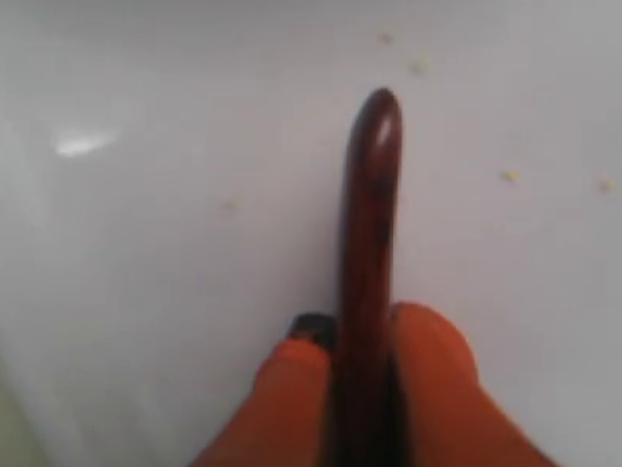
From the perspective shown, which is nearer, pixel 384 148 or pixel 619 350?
pixel 384 148

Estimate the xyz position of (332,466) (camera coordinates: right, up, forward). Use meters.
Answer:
(0.002, -0.023, 0.078)

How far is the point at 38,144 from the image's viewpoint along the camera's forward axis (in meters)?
0.122

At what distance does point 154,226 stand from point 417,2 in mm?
55

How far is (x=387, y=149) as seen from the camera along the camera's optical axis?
0.291 feet

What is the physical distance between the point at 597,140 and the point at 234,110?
0.059m

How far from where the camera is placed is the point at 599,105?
0.394 ft

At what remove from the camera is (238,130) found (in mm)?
121

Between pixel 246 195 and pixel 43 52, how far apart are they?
37mm

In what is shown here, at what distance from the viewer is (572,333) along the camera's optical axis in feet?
0.441

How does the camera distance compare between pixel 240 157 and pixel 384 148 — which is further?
pixel 240 157

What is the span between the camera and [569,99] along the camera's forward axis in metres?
0.120

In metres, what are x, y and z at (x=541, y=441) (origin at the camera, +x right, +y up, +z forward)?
(0.042, -0.037, 0.142)

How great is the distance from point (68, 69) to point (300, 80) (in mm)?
35

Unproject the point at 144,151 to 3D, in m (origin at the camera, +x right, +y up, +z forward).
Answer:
(-0.026, 0.013, 0.122)

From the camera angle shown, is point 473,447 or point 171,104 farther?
point 171,104

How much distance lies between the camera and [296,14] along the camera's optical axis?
115mm

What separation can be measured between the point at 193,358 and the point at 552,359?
0.062 meters

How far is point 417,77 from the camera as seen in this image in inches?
4.66

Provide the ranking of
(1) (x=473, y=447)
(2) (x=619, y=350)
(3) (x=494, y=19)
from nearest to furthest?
(1) (x=473, y=447) → (3) (x=494, y=19) → (2) (x=619, y=350)

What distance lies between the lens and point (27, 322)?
0.431 feet

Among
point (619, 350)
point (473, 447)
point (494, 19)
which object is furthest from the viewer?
point (619, 350)

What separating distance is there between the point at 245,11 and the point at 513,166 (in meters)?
0.049
